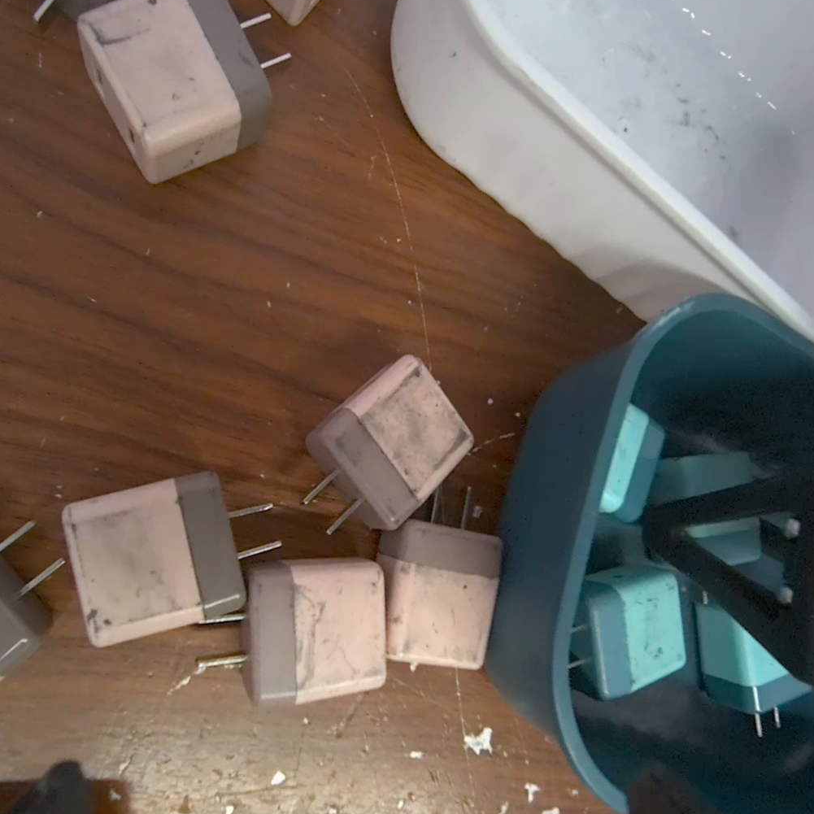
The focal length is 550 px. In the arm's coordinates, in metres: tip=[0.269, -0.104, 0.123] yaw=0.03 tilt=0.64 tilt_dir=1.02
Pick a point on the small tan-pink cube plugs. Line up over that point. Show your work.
Small tan-pink cube plugs: pixel (154, 556)
Going straight down, the gripper lands at: (253, 643)
Offset right in the picture ≈ -0.029 m
Offset up in the picture ≈ 0.026 m
Picture right, in the arm's axes = (cos(yaw), sin(yaw)) = (cos(0.03), sin(0.03)) = (1.000, 0.030)
Picture up, in the arm's axes = (-sin(yaw), cos(yaw)) = (-0.030, 1.000)
Move = offset right * picture right + offset up * picture up = -0.029 * (1.000, 0.030) + 0.026 * (-0.030, 1.000) = (-0.030, 0.025) m
Goal = tip + move = (0.269, -0.104) + (-0.030, 0.025) = (0.239, -0.079) m
Length of the move = sqrt((-0.030)^2 + 0.025^2) = 0.039 m
Already lined up (within 0.02 m)? 0.039 >= 0.02, so no
